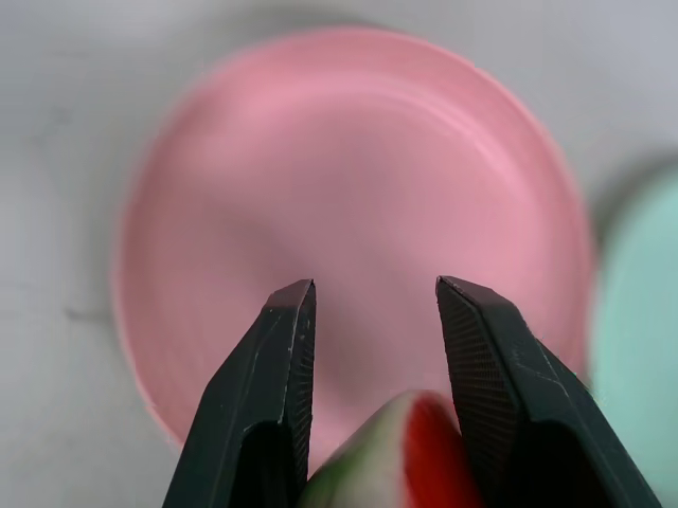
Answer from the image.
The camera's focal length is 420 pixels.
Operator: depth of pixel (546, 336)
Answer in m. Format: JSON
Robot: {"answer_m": 0.188}
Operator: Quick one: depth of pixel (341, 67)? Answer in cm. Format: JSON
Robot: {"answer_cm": 18.3}
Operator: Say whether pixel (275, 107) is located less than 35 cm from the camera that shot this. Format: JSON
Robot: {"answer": true}
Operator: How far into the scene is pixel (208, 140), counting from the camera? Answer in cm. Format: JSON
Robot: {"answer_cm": 16.4}
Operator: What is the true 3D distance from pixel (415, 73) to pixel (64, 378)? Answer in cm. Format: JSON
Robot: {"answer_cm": 19.0}
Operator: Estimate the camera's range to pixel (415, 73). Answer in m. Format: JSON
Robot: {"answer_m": 0.191}
